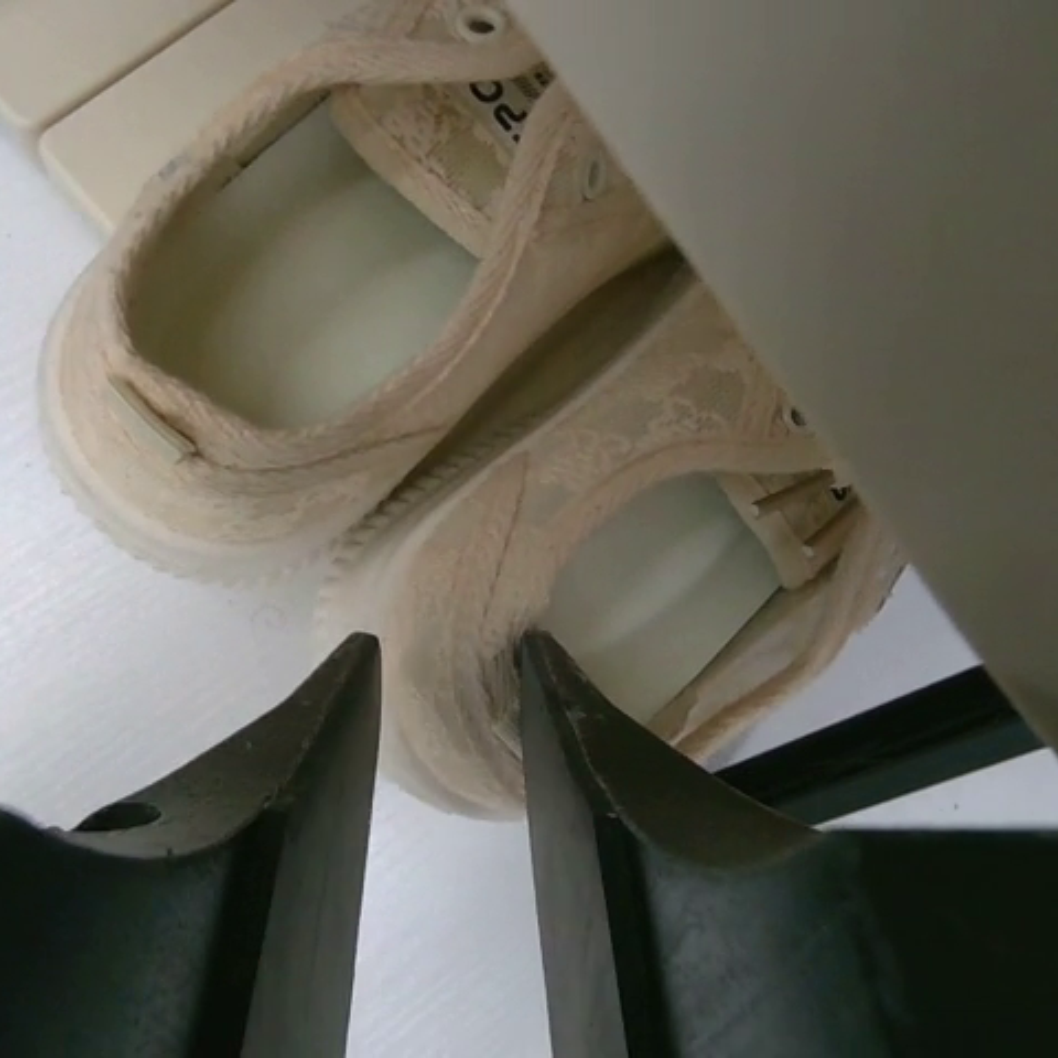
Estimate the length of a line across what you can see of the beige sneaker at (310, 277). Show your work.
Physical size ~ 6.5 cm
Edge pixels: (192, 146), (449, 430)
Size in pixels = sqrt((449 - 192)**2 + (430 - 146)**2) = 383 px
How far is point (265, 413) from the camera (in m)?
0.174
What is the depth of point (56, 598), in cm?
22.5
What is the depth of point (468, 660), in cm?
15.0
